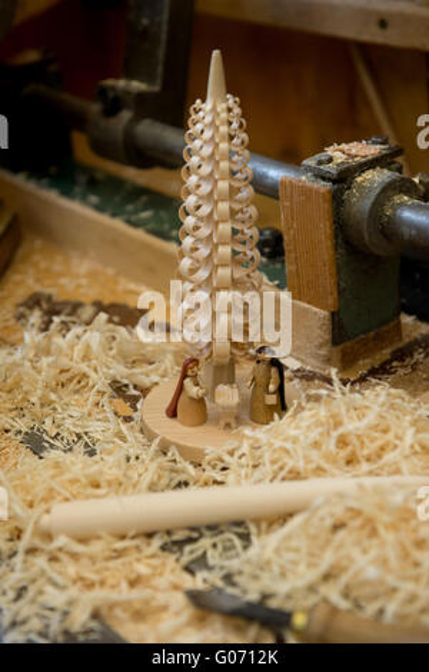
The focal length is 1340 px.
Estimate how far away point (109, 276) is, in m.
1.003
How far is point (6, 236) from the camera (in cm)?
103.9
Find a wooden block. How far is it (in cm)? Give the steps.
Pixel: (309, 243)
Opposite edges: (299, 180), (321, 309)
Apparent span = √((321 − 299)² + (309 − 180)²) = 131 px
Real span ≈ 7.8 cm
Depth = focal length × real span / apparent span = 1340 × 7.8 / 131 = 79.8 cm
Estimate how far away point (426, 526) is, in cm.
64.4
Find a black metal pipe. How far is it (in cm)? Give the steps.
Pixel: (152, 139)
Opposite edges: (26, 93), (298, 176)
Apparent span = √((298 − 26)² + (176 − 93)²) = 284 px
Real span ≈ 20.8 cm
Depth = focal length × real span / apparent span = 1340 × 20.8 / 284 = 98.1 cm
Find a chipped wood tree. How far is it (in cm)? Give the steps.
Pixel: (216, 225)
Opposite edges: (213, 388), (216, 50)
Apparent span = √((216 − 213)² + (388 − 50)²) = 338 px
Real span ≈ 18.0 cm
Depth = focal length × real span / apparent span = 1340 × 18.0 / 338 = 71.4 cm
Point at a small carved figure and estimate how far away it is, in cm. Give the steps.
Pixel: (266, 388)
Opposite edges: (266, 348), (266, 423)
Apparent span = 423 − 348 = 75 px
Real span ≈ 4.1 cm
Depth = focal length × real span / apparent span = 1340 × 4.1 / 75 = 73.3 cm
